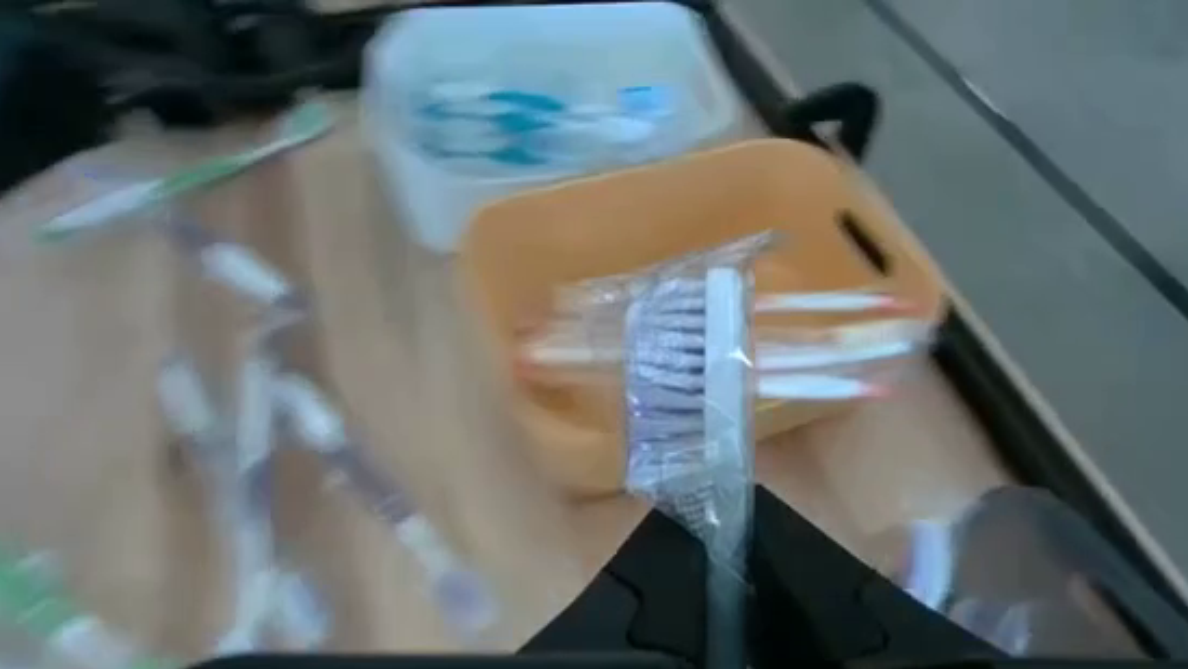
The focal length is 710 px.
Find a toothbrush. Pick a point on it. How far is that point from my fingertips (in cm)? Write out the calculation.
Where the fingertips would meet: at (719, 511), depth: about 10.9 cm
Toothbrush: at (308, 120), depth: about 48.1 cm
Forward = object depth - fingertip depth = 48.1 - 10.9 = 37.2 cm
Right of the fingertips: about -24.7 cm
Down from the fingertips: about -20.5 cm
Straight-line distance = sqrt(forward^2 + right^2 + down^2) = sqrt(37.2^2 + (-24.7)^2 + (-20.5)^2) = 49.1 cm
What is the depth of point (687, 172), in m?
0.365
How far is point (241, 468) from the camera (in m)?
0.324
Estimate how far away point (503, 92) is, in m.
0.412
